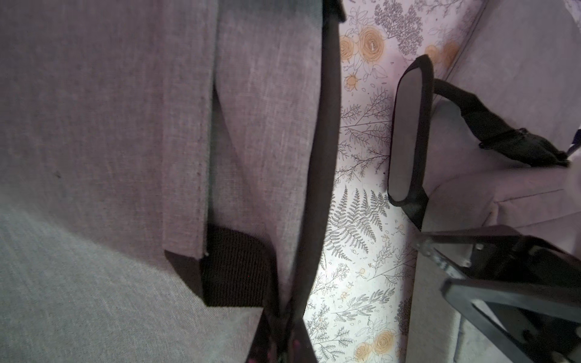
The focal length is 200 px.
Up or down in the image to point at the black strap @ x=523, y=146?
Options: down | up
up
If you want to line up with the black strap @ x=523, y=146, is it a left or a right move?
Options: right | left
right
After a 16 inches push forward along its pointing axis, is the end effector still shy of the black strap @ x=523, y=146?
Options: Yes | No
No
